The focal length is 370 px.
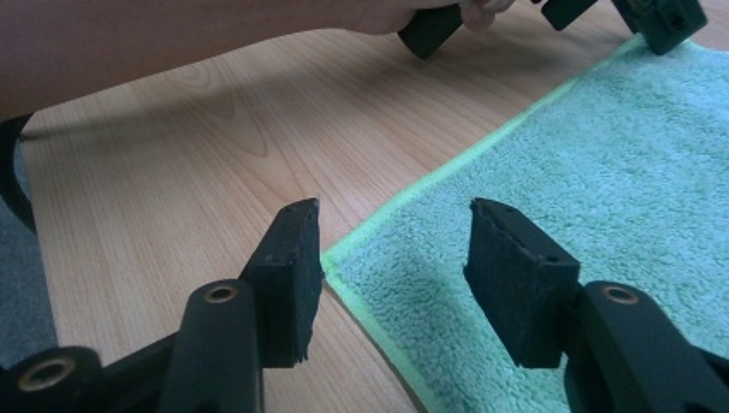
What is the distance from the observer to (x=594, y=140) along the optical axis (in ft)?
0.568

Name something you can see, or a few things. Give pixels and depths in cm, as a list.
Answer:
- towel (602, 172): 16.1 cm

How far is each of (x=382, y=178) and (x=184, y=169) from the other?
0.095 meters

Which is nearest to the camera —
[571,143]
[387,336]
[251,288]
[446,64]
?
[251,288]

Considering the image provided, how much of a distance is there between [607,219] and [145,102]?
0.243 meters

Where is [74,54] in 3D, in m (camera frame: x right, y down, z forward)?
(-0.125, -0.066, 0.161)

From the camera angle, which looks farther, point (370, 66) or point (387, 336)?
point (370, 66)

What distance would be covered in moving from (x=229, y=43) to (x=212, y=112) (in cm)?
4.0

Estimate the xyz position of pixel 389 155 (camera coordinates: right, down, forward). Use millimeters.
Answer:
(12, -24, 176)

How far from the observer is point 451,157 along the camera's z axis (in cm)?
17.3

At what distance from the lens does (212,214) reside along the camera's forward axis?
16.1cm

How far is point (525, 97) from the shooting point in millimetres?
196

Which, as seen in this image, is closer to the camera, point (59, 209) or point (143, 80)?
point (59, 209)

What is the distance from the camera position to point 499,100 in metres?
0.196

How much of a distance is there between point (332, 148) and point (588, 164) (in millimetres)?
116

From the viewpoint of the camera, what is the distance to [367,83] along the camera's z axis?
213 mm

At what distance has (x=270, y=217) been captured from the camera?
158 millimetres

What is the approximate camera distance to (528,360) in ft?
0.246
